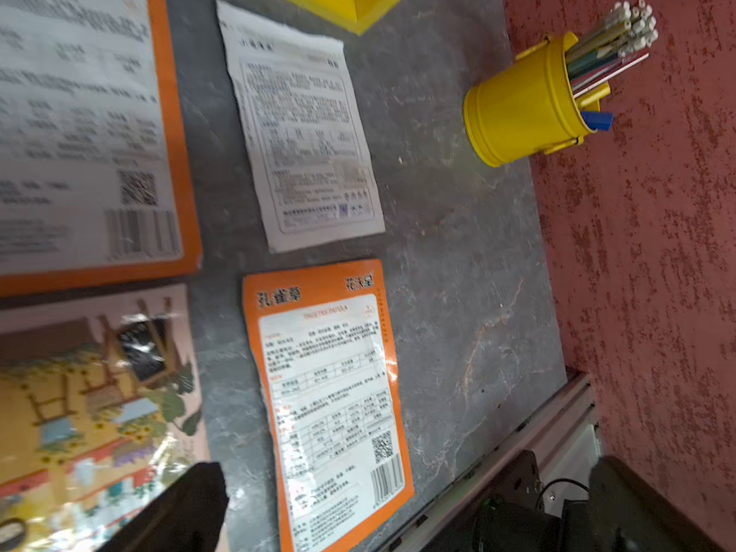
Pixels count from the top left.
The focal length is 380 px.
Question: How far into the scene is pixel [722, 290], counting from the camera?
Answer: The camera is separated from pixel [722, 290] by 16.6 in.

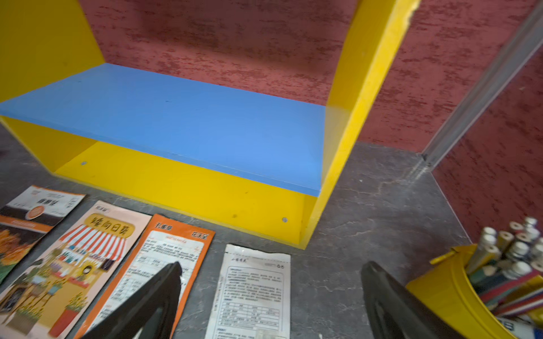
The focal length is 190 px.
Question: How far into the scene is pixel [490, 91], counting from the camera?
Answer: The camera is separated from pixel [490, 91] by 15.9 in.

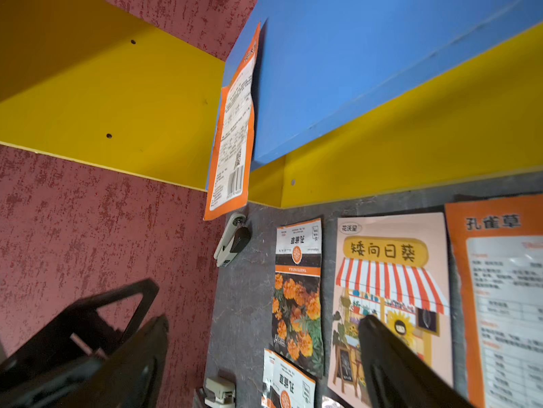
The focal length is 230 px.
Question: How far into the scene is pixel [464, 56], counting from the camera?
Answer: The camera is separated from pixel [464, 56] by 3.1 in.

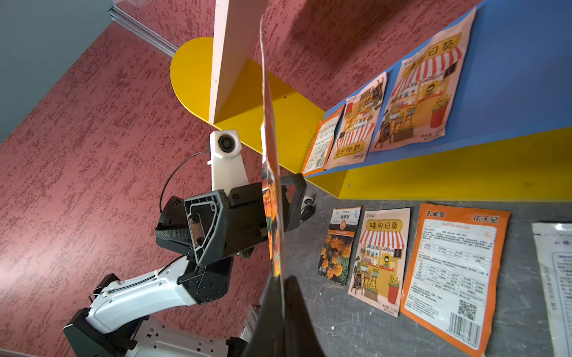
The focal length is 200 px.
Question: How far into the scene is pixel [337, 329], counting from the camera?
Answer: The camera is separated from pixel [337, 329] by 15.9 in.

